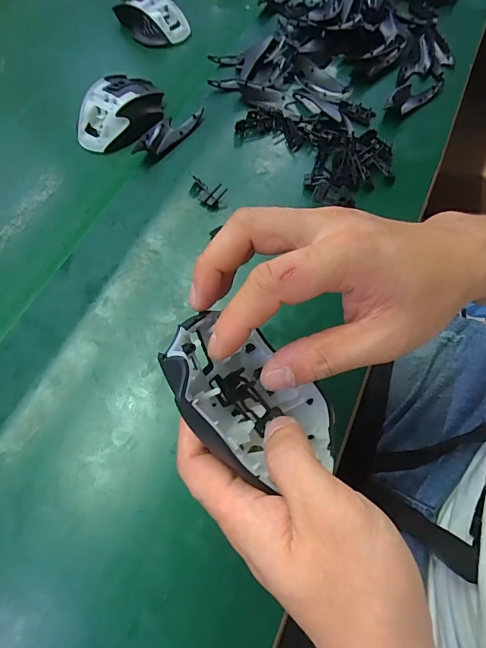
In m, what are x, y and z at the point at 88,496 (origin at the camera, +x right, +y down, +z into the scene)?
(-0.115, 0.128, 0.298)

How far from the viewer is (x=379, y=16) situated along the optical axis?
522mm

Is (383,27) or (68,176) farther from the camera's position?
(383,27)

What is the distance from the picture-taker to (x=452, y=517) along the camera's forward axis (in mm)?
327

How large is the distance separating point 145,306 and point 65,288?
0.07 metres

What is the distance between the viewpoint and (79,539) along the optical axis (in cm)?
28.5

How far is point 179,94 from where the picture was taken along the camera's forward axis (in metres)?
0.57

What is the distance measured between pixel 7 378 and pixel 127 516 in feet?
0.49

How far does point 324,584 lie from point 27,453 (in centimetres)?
24.6

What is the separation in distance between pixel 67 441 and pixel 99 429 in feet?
0.08

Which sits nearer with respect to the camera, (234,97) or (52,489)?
(52,489)

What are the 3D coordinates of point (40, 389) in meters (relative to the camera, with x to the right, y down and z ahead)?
(-0.167, 0.053, 0.329)

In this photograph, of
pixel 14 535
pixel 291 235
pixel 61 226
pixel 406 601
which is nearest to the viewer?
pixel 406 601

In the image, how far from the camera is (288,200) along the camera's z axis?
1.402 feet

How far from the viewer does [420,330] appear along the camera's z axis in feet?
0.69

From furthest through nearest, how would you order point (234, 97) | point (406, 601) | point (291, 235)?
point (234, 97), point (291, 235), point (406, 601)

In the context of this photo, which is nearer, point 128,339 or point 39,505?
point 39,505

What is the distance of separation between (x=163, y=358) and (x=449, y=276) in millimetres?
153

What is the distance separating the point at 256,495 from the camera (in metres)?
0.20

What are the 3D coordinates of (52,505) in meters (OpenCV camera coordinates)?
(-0.140, 0.133, 0.295)

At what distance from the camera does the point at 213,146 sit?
448mm

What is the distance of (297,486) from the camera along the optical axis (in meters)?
0.18

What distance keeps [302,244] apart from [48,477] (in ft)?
0.84
